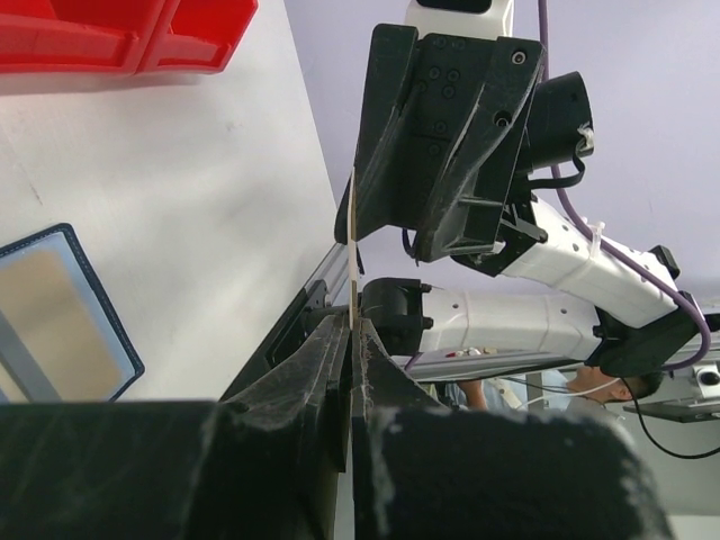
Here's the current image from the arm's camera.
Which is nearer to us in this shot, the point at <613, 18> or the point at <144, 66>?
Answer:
the point at <144, 66>
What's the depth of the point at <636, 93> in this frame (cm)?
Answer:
65.0 centimetres
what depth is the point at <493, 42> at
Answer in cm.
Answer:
21.5 centimetres
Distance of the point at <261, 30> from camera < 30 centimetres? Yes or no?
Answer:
no
